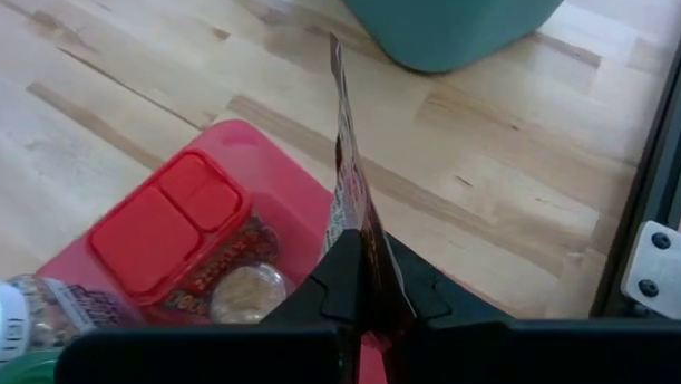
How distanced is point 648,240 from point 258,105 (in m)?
0.267

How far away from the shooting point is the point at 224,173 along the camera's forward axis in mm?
165

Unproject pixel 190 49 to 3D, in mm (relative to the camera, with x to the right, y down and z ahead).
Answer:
(-127, -120, 303)

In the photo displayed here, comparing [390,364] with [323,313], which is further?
[390,364]

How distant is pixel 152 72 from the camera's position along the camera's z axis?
0.296 meters

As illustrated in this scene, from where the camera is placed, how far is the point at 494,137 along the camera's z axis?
0.864 ft

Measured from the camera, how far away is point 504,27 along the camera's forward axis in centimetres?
25.3

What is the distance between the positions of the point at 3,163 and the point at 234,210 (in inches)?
9.19

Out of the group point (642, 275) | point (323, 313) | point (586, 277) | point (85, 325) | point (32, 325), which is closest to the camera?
point (323, 313)

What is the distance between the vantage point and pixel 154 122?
277mm

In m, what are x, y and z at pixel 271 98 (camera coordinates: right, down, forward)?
(-0.054, -0.072, 0.282)

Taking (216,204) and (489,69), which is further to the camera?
(489,69)

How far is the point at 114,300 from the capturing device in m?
0.186

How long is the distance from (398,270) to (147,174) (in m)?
0.238

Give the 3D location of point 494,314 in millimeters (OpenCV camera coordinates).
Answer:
(26, 21, 61)

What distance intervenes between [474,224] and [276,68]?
0.192 meters

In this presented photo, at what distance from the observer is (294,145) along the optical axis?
0.871ft

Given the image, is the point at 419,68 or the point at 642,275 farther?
the point at 419,68

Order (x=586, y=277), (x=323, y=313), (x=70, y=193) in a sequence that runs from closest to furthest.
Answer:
(x=323, y=313) < (x=586, y=277) < (x=70, y=193)

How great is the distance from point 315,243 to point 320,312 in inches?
6.73

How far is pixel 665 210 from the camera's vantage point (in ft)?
0.726

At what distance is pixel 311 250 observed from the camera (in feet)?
0.755

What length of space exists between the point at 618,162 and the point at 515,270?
113mm
